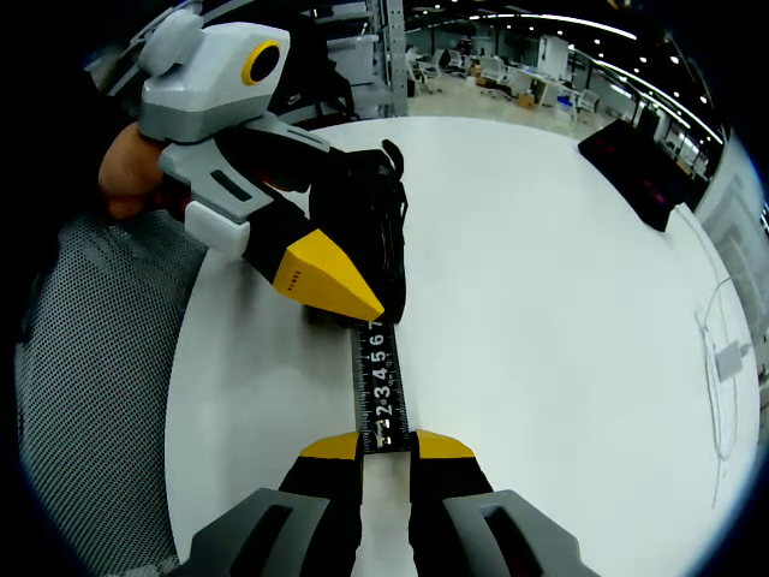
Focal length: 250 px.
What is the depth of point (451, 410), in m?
0.129
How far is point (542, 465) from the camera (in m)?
0.105
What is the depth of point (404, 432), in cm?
10.7
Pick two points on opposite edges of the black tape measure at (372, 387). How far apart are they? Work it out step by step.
True span ≈ 2.2 cm
Endpoints: (356, 389), (402, 385)
Span in pixels = √((402 − 356)² + (389 − 385)²) = 46 px
